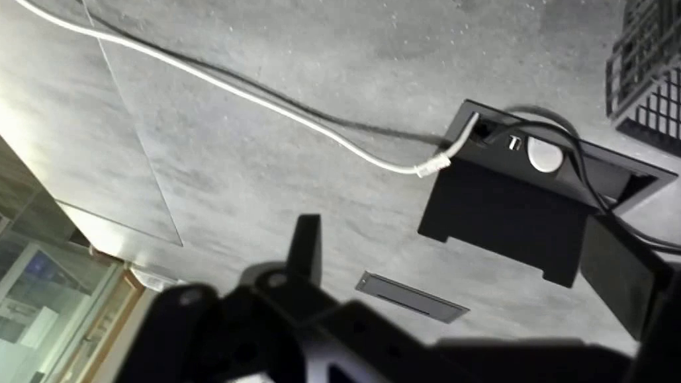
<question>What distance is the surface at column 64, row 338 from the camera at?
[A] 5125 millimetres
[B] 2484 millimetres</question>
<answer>A</answer>
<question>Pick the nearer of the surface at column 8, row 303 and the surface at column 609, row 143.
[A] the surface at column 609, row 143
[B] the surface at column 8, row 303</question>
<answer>A</answer>
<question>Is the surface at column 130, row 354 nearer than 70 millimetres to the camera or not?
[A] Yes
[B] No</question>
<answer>B</answer>
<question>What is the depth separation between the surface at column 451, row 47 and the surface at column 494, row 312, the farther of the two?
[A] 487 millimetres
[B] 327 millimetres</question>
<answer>A</answer>
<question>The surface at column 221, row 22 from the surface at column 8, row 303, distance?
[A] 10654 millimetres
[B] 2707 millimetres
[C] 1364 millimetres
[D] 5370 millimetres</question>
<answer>D</answer>
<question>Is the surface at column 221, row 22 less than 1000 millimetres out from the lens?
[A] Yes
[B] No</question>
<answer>A</answer>
